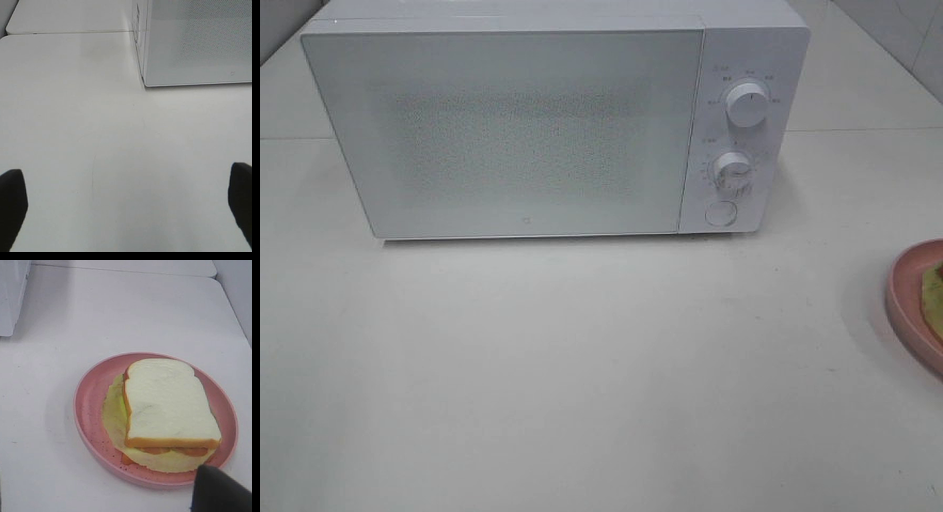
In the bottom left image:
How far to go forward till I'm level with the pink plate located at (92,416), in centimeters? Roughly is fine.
Still 29 cm.
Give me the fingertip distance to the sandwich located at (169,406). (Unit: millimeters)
roughly 287 mm
